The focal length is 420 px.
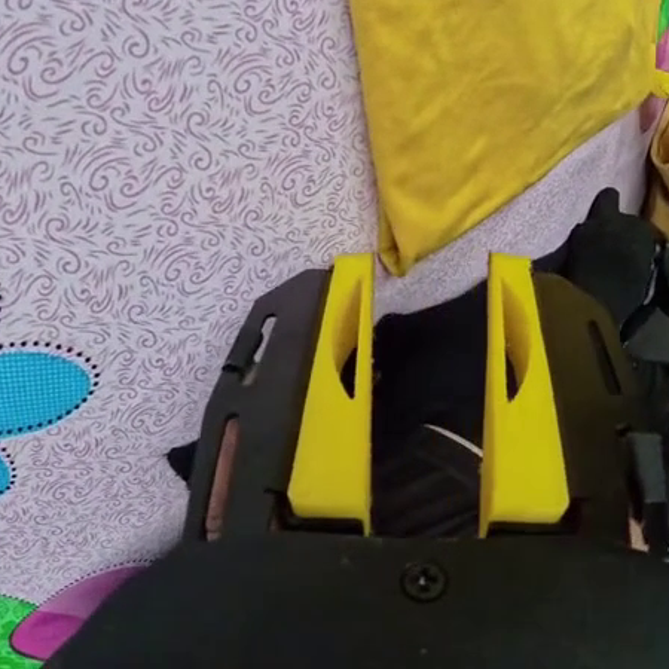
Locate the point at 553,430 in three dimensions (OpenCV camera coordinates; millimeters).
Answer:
(40, 19, 71)

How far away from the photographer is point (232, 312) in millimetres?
174

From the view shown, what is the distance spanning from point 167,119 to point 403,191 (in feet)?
0.333

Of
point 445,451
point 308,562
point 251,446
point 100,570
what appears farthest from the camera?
point 445,451

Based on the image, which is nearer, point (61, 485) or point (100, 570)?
point (61, 485)

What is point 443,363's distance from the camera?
10.62 inches

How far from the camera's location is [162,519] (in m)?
0.219

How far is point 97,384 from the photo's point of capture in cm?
15.3

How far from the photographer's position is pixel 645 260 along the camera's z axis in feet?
0.982

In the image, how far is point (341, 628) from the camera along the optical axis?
4.9 centimetres

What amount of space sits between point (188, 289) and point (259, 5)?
0.103 meters

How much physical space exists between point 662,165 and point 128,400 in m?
0.637

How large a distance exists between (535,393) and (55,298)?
0.473 feet

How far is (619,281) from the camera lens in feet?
1.039

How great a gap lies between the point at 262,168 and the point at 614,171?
0.428 m

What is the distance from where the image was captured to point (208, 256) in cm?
15.4

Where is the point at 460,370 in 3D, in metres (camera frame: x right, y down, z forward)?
(0.086, 0.027, 0.283)

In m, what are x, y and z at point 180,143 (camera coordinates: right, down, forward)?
(-0.052, -0.059, 0.123)

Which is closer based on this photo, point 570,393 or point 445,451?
point 570,393

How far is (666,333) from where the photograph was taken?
117.1 centimetres

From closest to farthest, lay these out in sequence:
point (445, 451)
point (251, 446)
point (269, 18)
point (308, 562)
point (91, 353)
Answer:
point (308, 562)
point (251, 446)
point (269, 18)
point (91, 353)
point (445, 451)

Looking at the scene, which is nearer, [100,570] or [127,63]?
[127,63]

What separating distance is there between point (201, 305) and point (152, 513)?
0.129 meters
